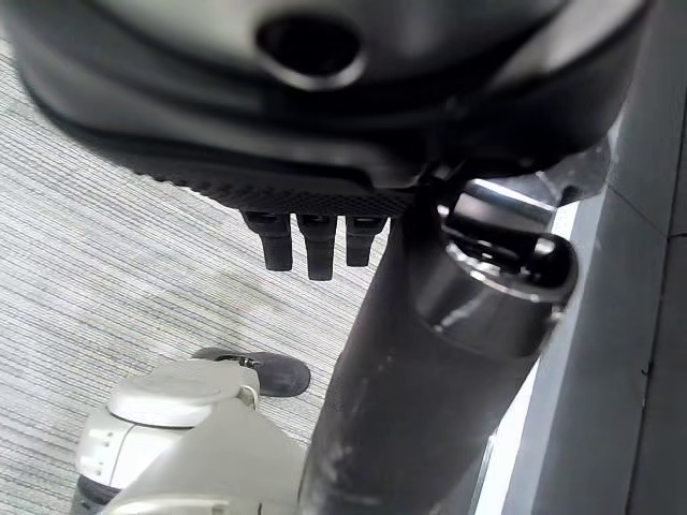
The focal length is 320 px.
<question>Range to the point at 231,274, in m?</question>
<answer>0.571 m</answer>
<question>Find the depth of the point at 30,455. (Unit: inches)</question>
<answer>18.2 in</answer>
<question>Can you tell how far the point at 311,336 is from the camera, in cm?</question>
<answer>61.0 cm</answer>
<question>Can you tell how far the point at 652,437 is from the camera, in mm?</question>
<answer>613 mm</answer>
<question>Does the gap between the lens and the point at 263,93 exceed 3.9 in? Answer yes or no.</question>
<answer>No</answer>
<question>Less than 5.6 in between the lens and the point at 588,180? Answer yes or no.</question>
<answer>Yes</answer>
